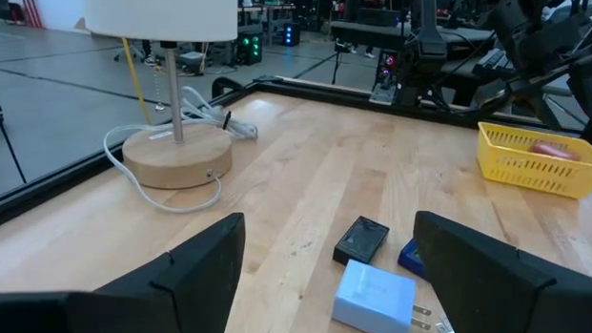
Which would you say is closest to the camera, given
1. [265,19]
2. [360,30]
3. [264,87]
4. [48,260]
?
[48,260]

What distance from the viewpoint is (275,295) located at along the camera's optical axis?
25.5cm

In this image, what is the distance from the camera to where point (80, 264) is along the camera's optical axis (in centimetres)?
26.9

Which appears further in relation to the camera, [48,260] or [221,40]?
[221,40]

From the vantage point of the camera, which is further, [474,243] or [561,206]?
[561,206]

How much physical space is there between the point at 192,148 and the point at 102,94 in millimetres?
3228

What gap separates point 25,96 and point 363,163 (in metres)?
3.54

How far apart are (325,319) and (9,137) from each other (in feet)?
9.08

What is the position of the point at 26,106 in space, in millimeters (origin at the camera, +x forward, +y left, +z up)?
(2647, 2309, 514)

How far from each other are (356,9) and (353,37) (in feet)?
0.33

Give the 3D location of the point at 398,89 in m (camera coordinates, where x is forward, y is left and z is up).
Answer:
(0.695, -0.231, 0.175)

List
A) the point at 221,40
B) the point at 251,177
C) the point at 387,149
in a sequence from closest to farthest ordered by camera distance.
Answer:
the point at 221,40, the point at 251,177, the point at 387,149

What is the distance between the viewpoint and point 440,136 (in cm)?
58.9

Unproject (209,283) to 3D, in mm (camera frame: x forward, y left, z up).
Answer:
(75, 21, -29)

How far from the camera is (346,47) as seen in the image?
1178 mm

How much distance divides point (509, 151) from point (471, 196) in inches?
3.30

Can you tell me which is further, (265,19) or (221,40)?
(265,19)

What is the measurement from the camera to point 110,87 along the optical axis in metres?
3.24

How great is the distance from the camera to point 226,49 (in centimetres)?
449.4

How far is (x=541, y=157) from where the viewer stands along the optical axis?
0.41m

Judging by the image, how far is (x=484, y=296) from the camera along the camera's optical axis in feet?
0.23

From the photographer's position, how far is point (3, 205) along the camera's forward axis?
1.004ft

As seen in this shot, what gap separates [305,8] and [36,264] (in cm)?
559.5
